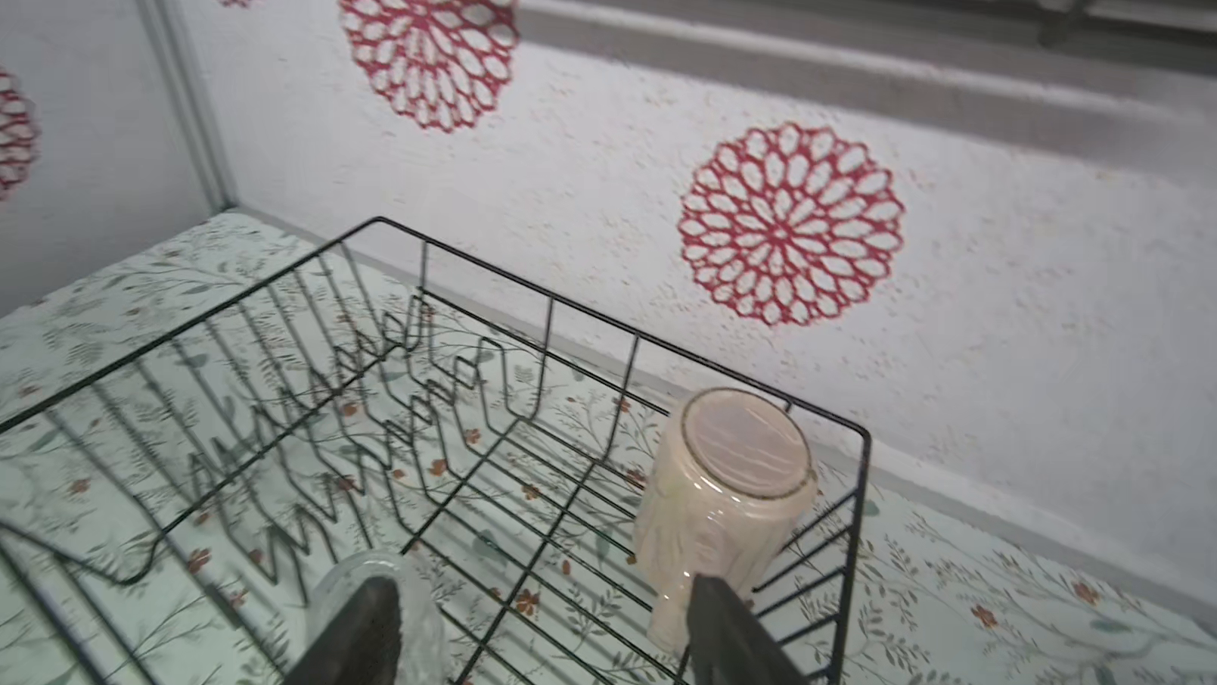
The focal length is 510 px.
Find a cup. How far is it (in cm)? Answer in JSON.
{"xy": [729, 493], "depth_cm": 26.5}
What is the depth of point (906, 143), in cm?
35.5
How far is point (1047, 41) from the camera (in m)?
0.220
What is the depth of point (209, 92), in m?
0.673
